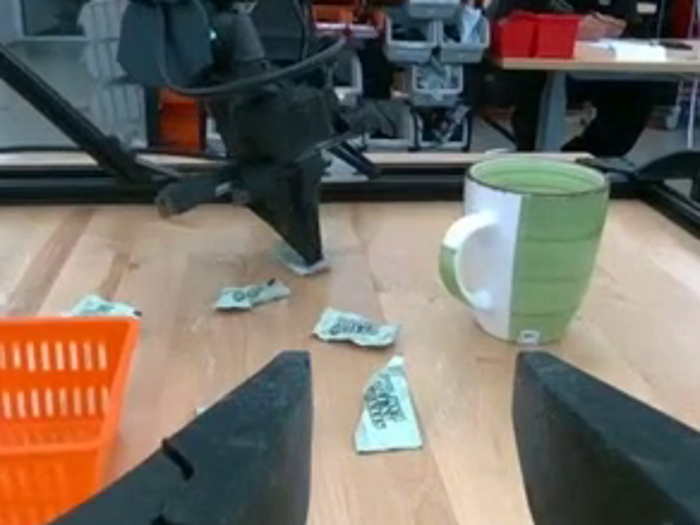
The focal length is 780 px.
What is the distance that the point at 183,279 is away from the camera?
1.891ft

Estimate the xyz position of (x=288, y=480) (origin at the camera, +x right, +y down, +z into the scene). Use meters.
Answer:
(-0.007, 0.024, 0.084)

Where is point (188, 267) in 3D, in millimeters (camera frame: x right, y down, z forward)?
(-125, 4, 596)

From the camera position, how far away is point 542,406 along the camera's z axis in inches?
3.71

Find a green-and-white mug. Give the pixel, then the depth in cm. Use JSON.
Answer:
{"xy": [533, 245], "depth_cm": 45.8}

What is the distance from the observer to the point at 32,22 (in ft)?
16.25

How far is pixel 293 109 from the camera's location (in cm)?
52.6

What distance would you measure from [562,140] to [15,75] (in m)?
2.08

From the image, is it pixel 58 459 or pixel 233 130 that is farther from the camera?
pixel 233 130

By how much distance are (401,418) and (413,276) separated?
0.654ft

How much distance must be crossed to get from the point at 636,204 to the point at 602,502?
742 millimetres

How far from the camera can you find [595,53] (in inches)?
91.58

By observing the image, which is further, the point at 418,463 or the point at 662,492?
the point at 418,463

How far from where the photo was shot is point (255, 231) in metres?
0.67

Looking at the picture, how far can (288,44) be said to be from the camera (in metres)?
0.65

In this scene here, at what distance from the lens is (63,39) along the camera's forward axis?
16.529 ft

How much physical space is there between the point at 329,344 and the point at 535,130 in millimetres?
2122

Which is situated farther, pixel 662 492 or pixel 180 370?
pixel 180 370
